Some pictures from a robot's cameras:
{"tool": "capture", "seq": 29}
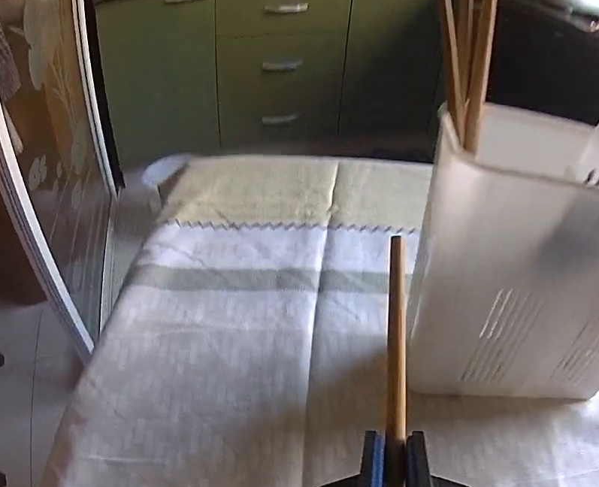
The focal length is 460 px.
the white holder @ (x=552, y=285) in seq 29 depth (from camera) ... 18.2 cm
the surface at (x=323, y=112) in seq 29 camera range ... 177.7 cm
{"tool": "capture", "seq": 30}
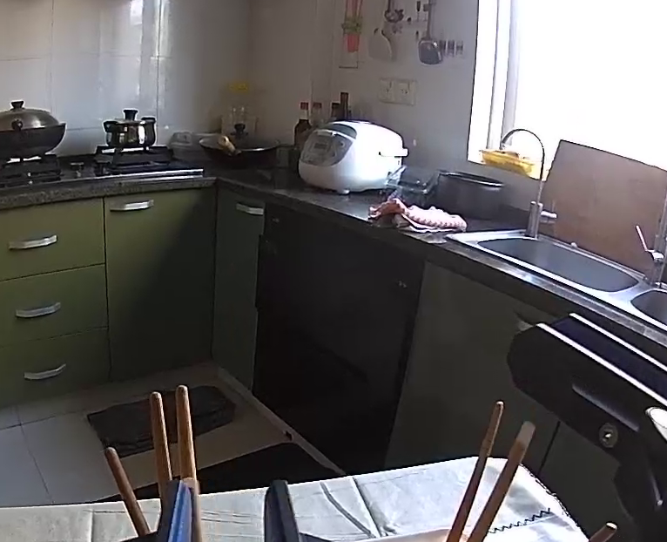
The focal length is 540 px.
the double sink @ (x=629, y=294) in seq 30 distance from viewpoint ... 100.4 cm
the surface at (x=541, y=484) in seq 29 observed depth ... 20.4 cm
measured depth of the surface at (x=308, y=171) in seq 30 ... 161.6 cm
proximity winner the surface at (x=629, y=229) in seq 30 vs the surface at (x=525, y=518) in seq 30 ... the surface at (x=525, y=518) in seq 30
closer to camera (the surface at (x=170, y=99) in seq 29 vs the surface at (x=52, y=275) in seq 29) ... the surface at (x=52, y=275) in seq 29
